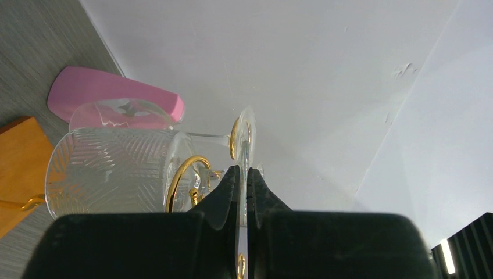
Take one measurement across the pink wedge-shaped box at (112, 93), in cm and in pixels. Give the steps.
Actual size ≈ 19.7 cm
Opposite edges: (49, 94), (175, 93)
Size in the image = √((175 - 49)² + (94 - 93)²) = 126 px
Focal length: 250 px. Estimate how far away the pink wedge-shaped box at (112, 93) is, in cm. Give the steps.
Depth = focal length × actual size / size in the image = 250 × 19.7 / 126 = 39.1 cm
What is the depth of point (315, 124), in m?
0.581
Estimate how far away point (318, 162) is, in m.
0.694
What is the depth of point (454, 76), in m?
0.426
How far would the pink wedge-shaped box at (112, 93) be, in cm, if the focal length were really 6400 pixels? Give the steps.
Depth = focal length × actual size / size in the image = 6400 × 19.7 / 126 = 1000.6 cm
